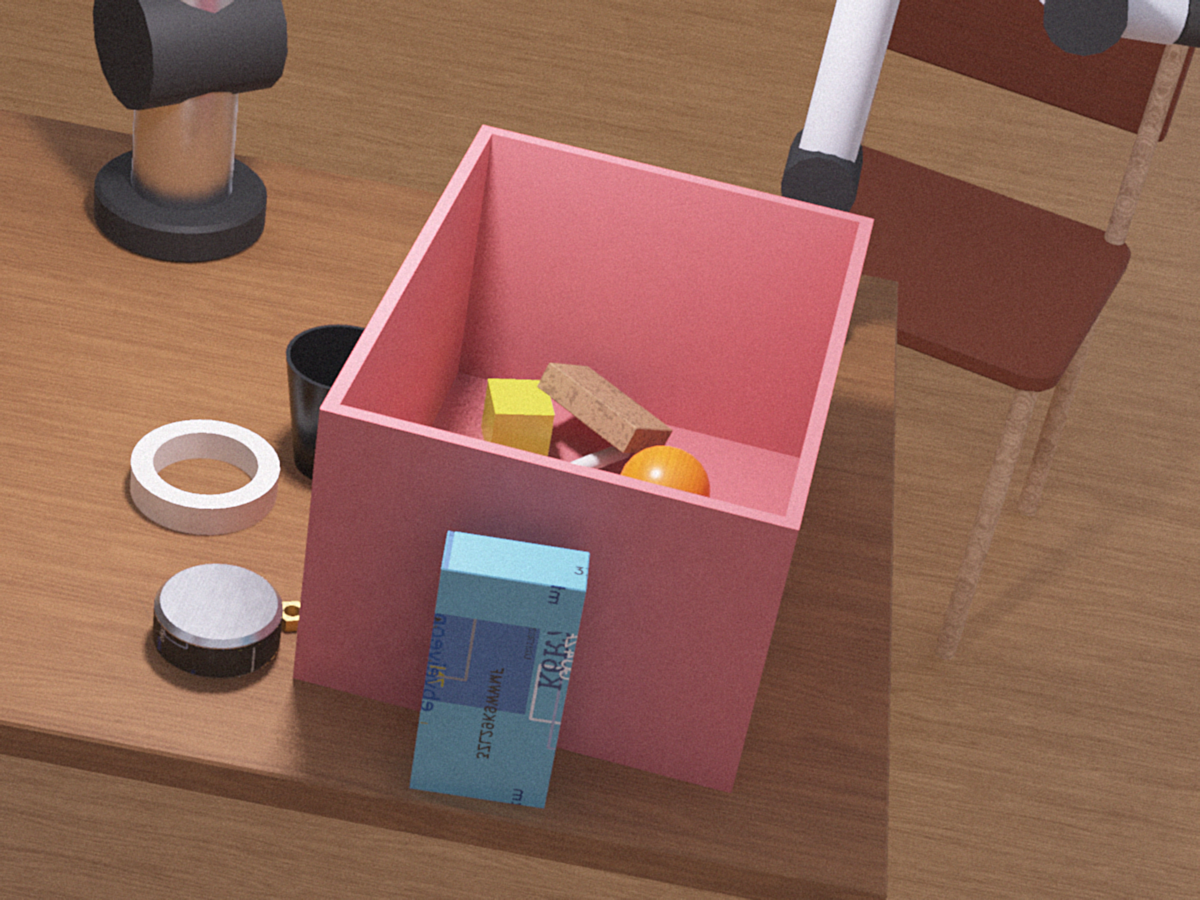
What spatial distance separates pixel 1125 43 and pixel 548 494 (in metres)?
1.79

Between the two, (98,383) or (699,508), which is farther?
(98,383)

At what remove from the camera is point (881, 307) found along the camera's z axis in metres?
2.05

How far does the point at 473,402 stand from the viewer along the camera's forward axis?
183.2 centimetres

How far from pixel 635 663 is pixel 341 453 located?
230mm

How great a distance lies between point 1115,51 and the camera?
2.98 m

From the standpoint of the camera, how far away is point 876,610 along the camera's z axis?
5.582 feet

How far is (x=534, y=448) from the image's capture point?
5.811 ft

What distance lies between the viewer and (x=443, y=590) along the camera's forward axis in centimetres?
138.5

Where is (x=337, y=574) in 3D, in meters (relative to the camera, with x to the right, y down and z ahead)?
(-0.168, 0.080, 1.490)

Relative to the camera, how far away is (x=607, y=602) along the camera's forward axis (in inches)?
57.34

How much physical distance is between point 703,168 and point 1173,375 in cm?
88.9

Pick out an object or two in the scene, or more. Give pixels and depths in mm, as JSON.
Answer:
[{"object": "block", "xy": [517, 415], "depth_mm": 1750}, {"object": "can", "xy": [217, 621], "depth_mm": 1528}]

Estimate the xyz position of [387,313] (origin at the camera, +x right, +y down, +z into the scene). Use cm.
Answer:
(-13.8, -8.9, 151.7)

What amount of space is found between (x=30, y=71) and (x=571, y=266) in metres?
2.44

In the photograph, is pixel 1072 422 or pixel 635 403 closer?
pixel 635 403

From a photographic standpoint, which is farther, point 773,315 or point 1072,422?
point 1072,422

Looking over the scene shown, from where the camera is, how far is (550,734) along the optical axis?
4.747 feet
